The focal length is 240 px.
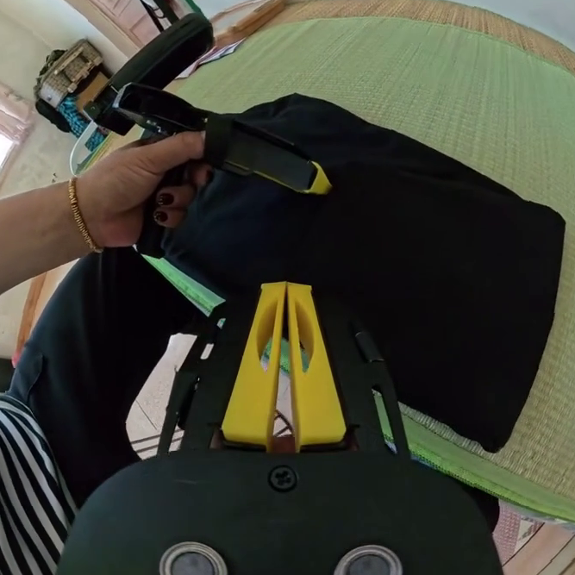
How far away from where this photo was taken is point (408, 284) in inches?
6.72

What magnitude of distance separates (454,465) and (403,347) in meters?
0.105

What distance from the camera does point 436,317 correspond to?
6.18 inches

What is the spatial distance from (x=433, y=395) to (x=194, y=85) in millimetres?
739

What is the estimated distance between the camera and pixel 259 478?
0.043m

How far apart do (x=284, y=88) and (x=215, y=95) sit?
17.6 cm

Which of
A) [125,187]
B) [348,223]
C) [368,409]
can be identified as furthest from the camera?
[348,223]

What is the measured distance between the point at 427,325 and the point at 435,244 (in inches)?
2.55

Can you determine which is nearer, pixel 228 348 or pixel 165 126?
pixel 228 348

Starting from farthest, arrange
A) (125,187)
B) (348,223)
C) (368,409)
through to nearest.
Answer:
(348,223) > (125,187) > (368,409)

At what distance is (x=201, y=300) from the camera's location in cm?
22.5

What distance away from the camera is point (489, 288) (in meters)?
0.146

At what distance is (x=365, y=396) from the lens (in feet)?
0.223

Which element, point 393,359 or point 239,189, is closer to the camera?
point 393,359

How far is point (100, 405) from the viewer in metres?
0.227

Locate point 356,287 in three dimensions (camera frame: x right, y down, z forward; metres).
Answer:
(0.054, 0.000, 0.184)

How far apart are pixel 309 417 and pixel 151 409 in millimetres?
1078

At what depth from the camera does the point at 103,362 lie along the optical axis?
255 millimetres

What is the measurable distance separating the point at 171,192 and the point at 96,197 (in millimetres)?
55

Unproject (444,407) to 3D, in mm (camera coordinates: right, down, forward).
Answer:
(113, 84, 138)

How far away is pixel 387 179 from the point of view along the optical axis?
0.200m

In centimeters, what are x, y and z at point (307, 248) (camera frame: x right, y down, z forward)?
(1.7, -3.4, 20.6)
